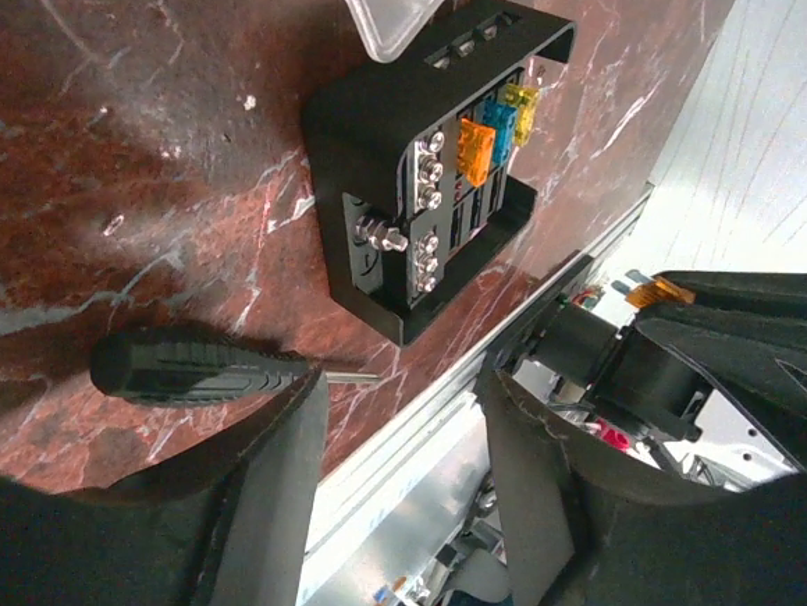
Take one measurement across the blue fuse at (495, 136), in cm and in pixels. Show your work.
True size: about 1.6 cm
Opposite edges: (492, 157), (501, 103)
Size in pixels = sqrt((501 - 492)^2 + (157 - 103)^2) = 55 px
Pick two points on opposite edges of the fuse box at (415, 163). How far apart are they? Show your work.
True size: about 10.0 cm
Opposite edges: (325, 257), (557, 18)
Size in pixels = sqrt((557 - 325)^2 + (257 - 18)^2) = 333 px
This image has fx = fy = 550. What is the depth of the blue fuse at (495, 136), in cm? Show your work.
Distance = focal length * true size / size in pixels = 550 * 1.6 / 55 = 16.0 cm
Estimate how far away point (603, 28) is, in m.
0.272
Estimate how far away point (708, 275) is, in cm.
15.2
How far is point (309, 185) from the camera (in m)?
0.154
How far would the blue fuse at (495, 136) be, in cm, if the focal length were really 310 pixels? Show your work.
Distance = focal length * true size / size in pixels = 310 * 1.6 / 55 = 9.0 cm
